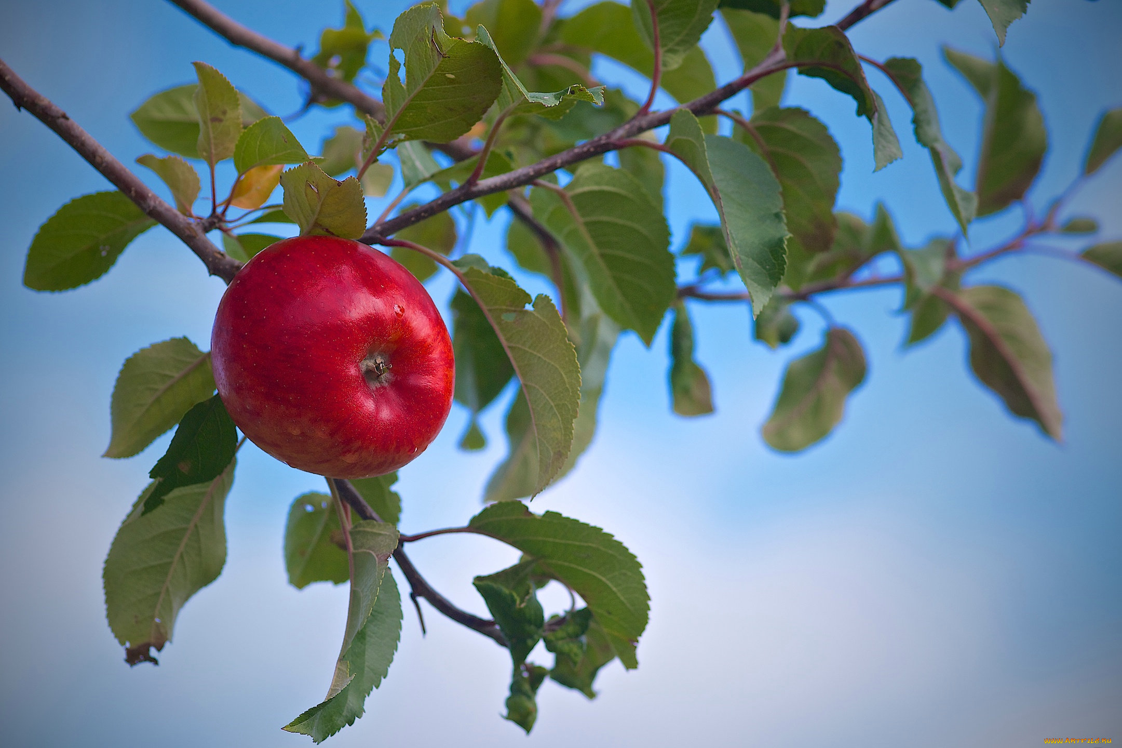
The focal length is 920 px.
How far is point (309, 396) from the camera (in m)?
0.240
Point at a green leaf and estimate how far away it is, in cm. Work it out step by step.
Position in the image: (532, 370)
Opposite edges: (476, 255), (554, 475)
Apparent size = √((554 − 476)² + (475 − 255)²) = 233 px
True size ≈ 7.3 cm
Depth = focal length × true size / apparent size = 920 × 7.3 / 233 = 28.8 cm
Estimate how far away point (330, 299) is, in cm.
24.3
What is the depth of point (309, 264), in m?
0.246
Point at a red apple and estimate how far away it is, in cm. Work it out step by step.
Position in the image: (332, 357)
Opposite edges: (240, 272), (427, 445)
Apparent size = √((427 − 240)² + (445 − 272)²) = 255 px
True size ≈ 6.8 cm
Depth = focal length × true size / apparent size = 920 × 6.8 / 255 = 24.5 cm
